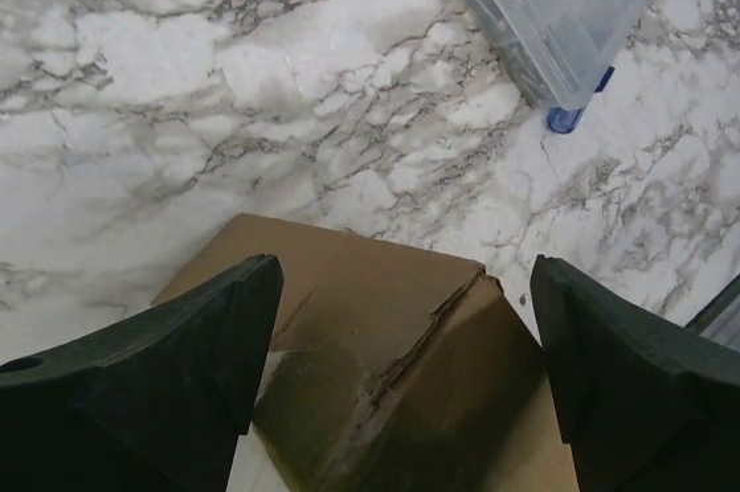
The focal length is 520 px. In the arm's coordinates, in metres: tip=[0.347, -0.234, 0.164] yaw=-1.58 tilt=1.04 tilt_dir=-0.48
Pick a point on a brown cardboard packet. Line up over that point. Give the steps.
Brown cardboard packet: pixel (407, 402)
Spot straight below the gripper: (404, 269)
Gap right in the picture: about -0.020 m
Gap up in the picture: about -0.025 m
Picture right, in the arm's axes = (cos(yaw), sin(yaw)) = (cos(-1.58), sin(-1.58)) = (-0.009, -1.000)
Picture up, in the arm's axes = (-sin(yaw), cos(yaw)) = (1.000, -0.009)
Move = gap right * picture right + gap up * picture up = -0.020 * (-0.009, -1.000) + (-0.025) * (1.000, -0.009) = (-0.025, 0.020) m
Target = tip + move = (0.347, -0.234) + (-0.025, 0.020) = (0.322, -0.214) m
Length of the move = sqrt((-0.025)^2 + 0.020^2) = 0.032 m
Already lined up (within 0.02 m)? 0.032 >= 0.02, so no
